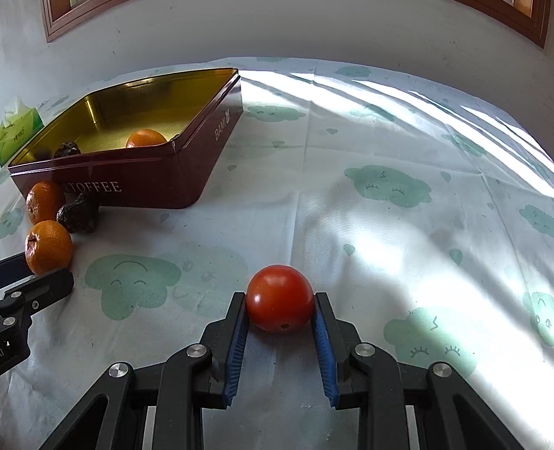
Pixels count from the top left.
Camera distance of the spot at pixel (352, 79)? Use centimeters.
About 37.1 cm.

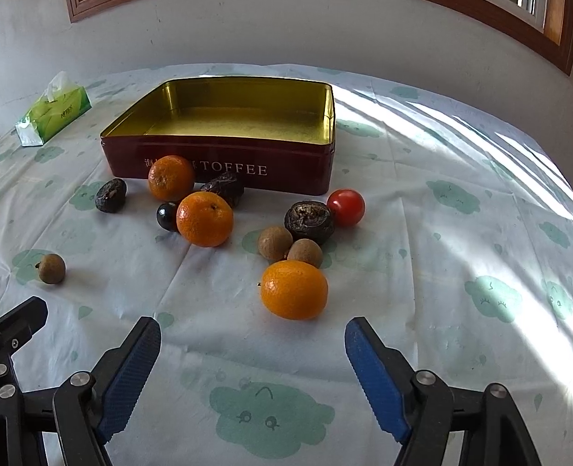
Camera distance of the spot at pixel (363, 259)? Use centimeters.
About 20.6 cm.

